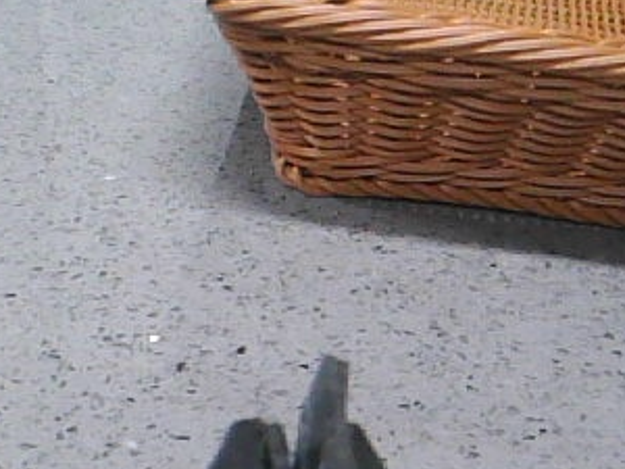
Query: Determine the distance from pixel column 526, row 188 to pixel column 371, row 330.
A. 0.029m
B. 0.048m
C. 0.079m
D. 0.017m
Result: C
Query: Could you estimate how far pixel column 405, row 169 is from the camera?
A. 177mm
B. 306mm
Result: B
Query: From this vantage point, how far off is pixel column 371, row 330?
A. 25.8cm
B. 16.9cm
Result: A
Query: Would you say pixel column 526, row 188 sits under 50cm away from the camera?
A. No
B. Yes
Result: B
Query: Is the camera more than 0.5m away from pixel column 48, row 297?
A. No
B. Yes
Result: A
